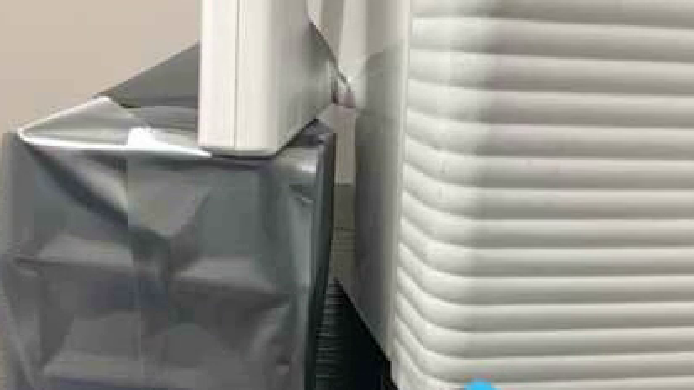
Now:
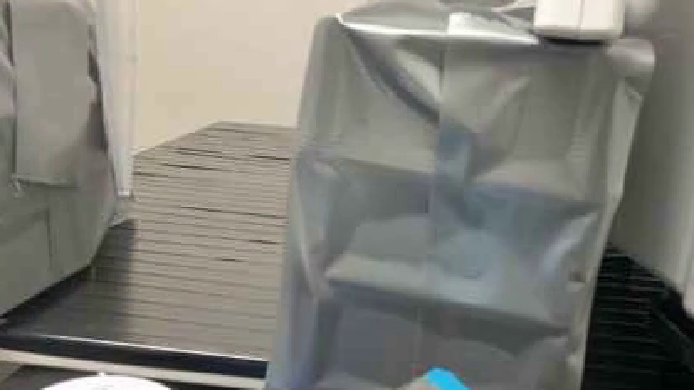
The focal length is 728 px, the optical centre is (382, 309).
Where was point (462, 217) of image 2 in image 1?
[169, 312]
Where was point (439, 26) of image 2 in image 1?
[121, 138]
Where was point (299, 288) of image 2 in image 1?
[21, 384]
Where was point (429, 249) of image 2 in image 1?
[142, 342]
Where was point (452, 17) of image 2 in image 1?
[132, 131]
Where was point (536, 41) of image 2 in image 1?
[209, 154]
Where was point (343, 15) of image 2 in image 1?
[25, 131]
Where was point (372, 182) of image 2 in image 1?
[76, 283]
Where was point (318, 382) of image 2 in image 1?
out of view
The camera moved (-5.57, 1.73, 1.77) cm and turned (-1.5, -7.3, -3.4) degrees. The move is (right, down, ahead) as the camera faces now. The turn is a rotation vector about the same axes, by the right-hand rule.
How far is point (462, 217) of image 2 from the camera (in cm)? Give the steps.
Match in image 1: (169, 312)
Lens distortion: small
Corrected for the turn = (169, 312) rotated by (1.5, 7.3, 3.4) degrees = (267, 284)
Parallax in x = 267 - 462 = -195 px
Pixels from centre = 267 - 382 = -115 px
Depth = (focal length * move right - pixels from centre * move ahead) / parallax = (728 * (-5.57) - (-115) * 1.77) / (-195) = (-4054.96 - (-203.55)) / (-195) = -3851.41 / (-195) = 19.8 cm
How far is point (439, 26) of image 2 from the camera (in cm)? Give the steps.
Match in image 1: (121, 138)
Lens distortion: small
Corrected for the turn = (121, 138) rotated by (1.5, 7.3, 3.4) degrees = (231, 112)
Parallax in x = 231 - 439 = -208 px
Pixels from centre = 231 - 382 = -151 px
Depth = (focal length * move right - pixels from centre * move ahead) / parallax = (728 * (-5.57) - (-151) * 1.77) / (-208) = (-4054.96 - (-267.27)) / (-208) = -3787.69 / (-208) = 18.2 cm
